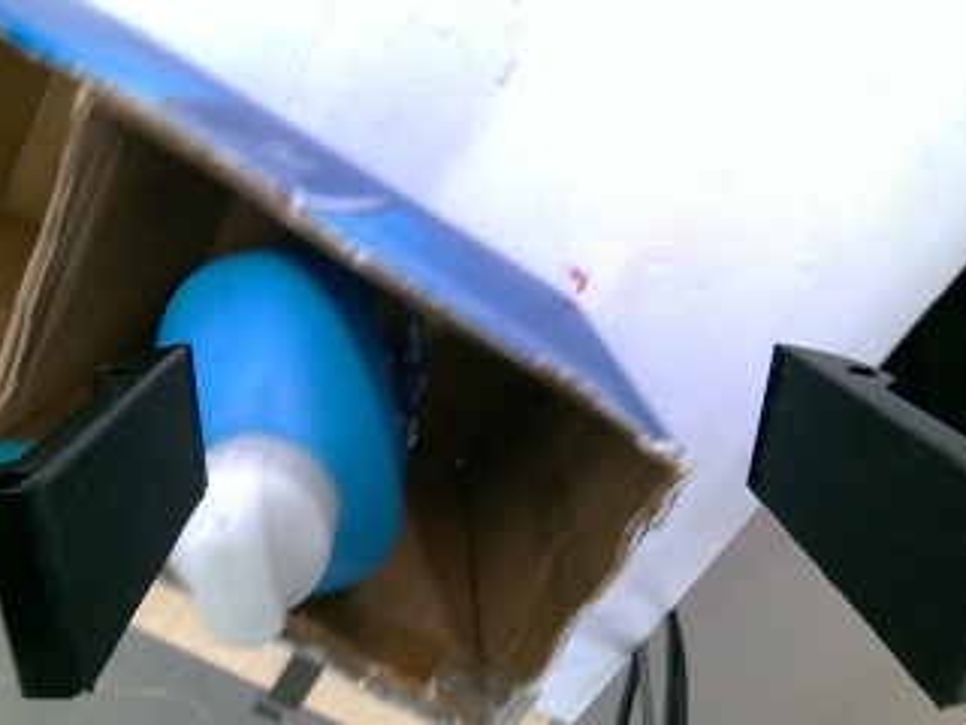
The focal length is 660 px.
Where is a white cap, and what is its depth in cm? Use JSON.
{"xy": [252, 551], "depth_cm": 11.3}
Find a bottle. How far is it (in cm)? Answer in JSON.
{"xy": [294, 530], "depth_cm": 12.0}
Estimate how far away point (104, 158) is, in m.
0.143
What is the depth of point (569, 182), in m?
0.288
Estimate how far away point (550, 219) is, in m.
0.293
